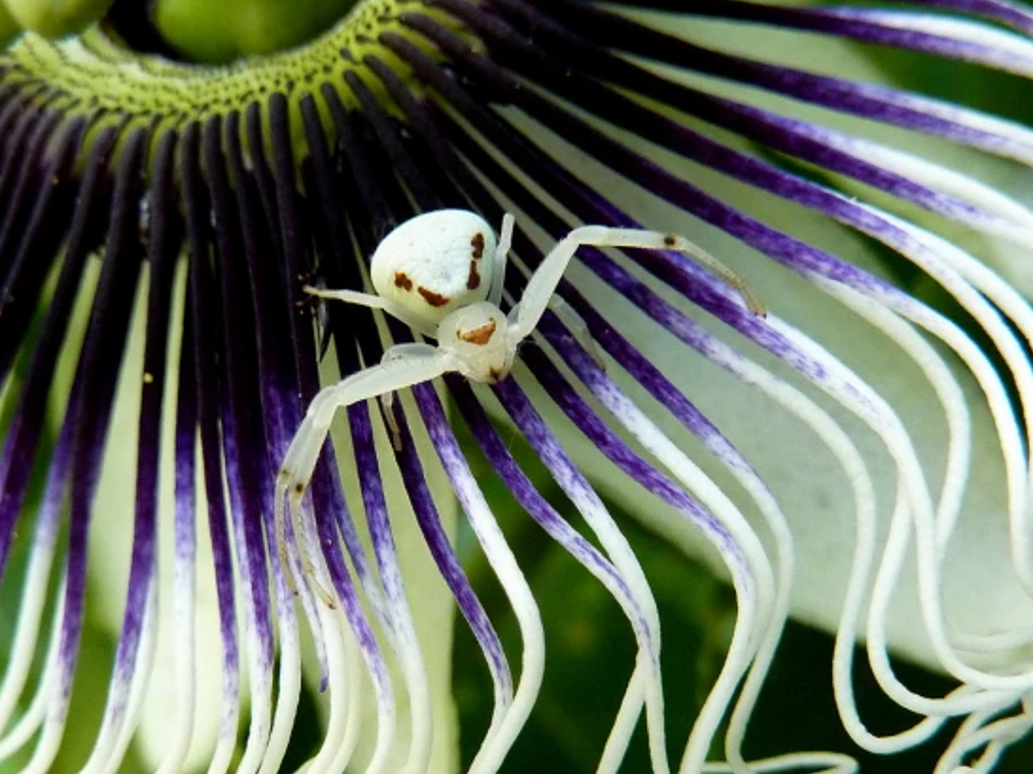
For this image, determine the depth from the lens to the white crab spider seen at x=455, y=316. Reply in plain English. 91 mm.
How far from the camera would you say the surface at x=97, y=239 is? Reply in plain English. Close to 107 mm.
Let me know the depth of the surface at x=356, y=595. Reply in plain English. The surface at x=356, y=595 sits about 93 mm away.
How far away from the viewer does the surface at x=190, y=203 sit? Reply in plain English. I'd estimate 104 mm.
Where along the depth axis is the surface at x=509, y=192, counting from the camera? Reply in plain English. Depth: 99 mm.
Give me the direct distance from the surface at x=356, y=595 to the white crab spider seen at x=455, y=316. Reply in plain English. They're about 11 mm apart.
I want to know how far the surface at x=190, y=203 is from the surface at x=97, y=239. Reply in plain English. Straight line: 5 mm.
